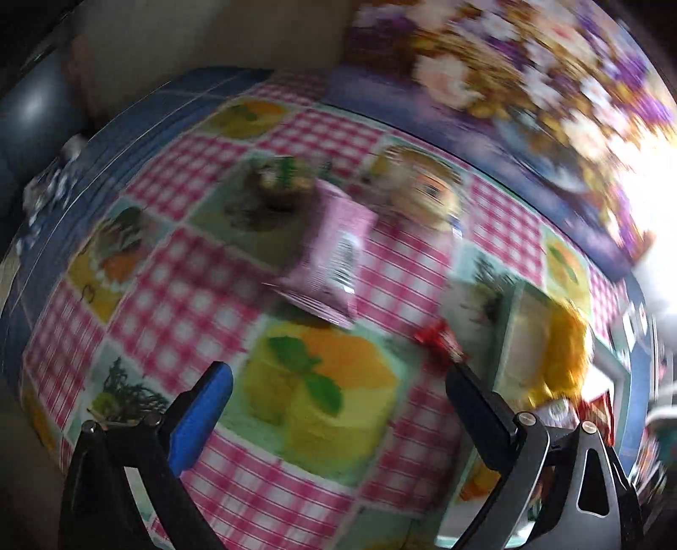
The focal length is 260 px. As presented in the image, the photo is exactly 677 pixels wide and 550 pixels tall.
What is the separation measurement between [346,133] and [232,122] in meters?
0.16

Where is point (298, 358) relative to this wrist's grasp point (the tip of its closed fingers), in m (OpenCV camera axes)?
(-0.027, 0.013, 0.048)

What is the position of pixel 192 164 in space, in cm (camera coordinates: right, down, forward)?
(-16.9, -14.8, 24.3)

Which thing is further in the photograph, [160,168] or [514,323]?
[160,168]

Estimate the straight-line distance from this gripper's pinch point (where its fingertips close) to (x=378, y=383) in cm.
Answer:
6.4

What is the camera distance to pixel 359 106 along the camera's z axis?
29.9 centimetres

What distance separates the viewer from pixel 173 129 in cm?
27.3

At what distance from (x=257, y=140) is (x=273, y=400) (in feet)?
0.92

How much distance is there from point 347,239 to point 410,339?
0.09 metres

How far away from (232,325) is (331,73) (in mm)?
353

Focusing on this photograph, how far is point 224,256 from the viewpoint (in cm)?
20.3

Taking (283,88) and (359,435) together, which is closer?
(359,435)

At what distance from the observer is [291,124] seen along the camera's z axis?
0.931 feet

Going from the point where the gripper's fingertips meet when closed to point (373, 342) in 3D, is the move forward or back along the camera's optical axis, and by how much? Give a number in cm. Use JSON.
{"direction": "forward", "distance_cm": 5.9}

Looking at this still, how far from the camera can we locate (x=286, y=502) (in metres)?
0.14

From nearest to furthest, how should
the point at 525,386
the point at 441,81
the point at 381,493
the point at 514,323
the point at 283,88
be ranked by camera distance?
1. the point at 381,493
2. the point at 525,386
3. the point at 514,323
4. the point at 441,81
5. the point at 283,88

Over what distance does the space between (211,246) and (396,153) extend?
23.3 cm

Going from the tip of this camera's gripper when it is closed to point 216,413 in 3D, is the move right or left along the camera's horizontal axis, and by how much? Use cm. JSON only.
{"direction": "left", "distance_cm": 4.7}

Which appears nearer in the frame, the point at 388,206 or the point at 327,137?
the point at 388,206

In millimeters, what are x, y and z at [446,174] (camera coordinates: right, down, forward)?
(132, -141, 274)

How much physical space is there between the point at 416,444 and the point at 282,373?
0.11 m

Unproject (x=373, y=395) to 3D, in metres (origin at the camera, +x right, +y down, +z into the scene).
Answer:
(0.026, 0.074, 0.174)

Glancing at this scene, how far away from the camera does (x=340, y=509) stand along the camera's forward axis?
0.14 metres

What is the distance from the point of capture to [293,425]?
16.0 centimetres

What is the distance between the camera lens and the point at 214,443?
147mm

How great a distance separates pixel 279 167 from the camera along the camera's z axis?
0.22 metres

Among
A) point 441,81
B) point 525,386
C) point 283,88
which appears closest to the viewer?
point 525,386
